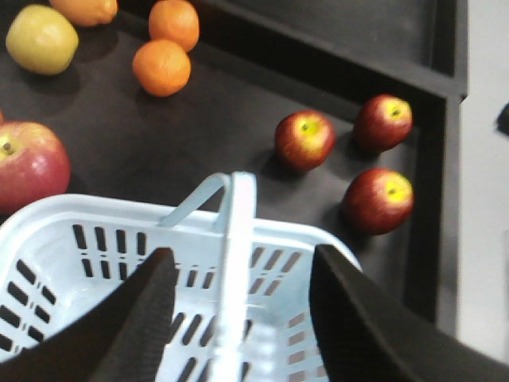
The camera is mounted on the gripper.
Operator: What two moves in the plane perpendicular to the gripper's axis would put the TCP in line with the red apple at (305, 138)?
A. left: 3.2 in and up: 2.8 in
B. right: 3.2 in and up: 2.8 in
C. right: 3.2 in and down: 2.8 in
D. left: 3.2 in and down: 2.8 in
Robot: C.
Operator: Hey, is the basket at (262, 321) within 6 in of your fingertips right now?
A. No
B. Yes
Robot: A.
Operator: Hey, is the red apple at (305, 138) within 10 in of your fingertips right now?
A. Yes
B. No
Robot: B.
